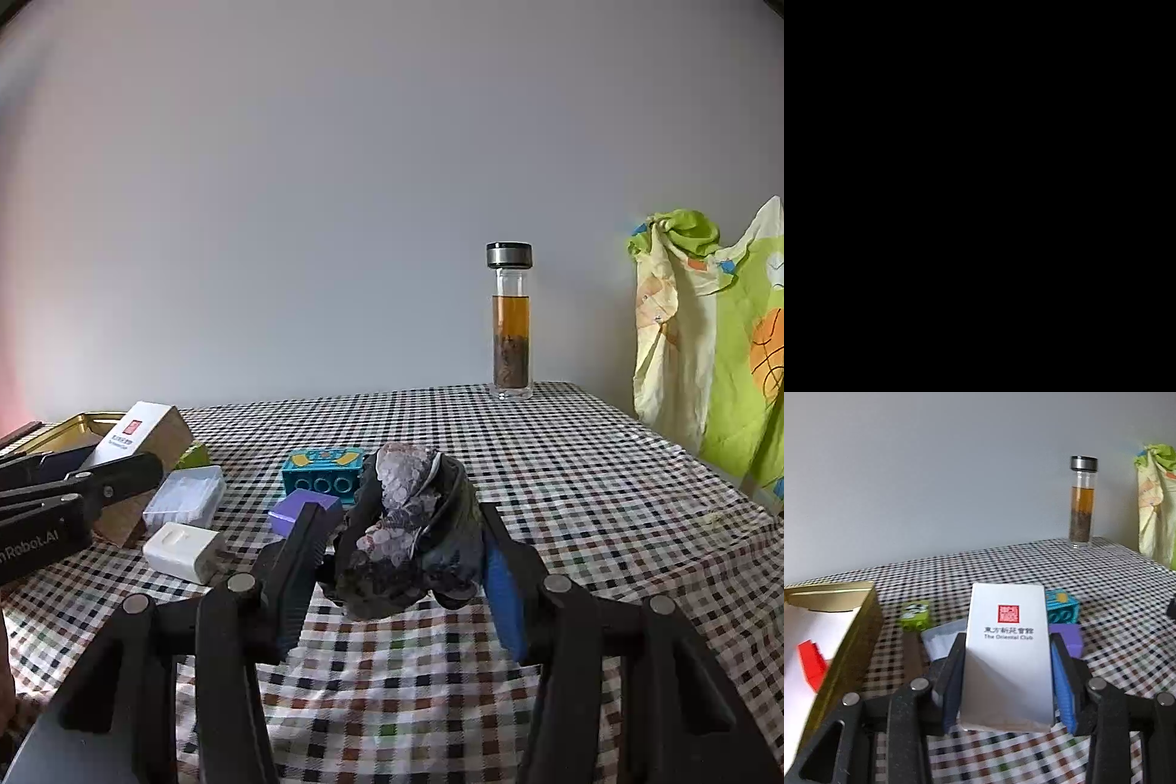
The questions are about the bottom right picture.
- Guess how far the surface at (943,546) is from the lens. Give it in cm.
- Looking through the camera, the surface at (943,546) is about 49.3 cm away.
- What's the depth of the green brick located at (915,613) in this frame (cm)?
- The green brick located at (915,613) has a depth from the camera of 25.0 cm.
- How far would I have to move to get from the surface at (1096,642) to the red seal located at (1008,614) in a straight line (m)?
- The 3D distance between the surface at (1096,642) and the red seal located at (1008,614) comes to 0.167 m.
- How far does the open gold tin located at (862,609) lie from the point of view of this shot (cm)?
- Looking through the camera, the open gold tin located at (862,609) is about 22.4 cm away.
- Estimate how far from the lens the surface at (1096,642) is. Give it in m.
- In camera coordinates, the surface at (1096,642) has a depth of 0.231 m.
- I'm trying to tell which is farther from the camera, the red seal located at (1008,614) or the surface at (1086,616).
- Out of the red seal located at (1008,614) and the surface at (1086,616), the one further from the camera is the surface at (1086,616).
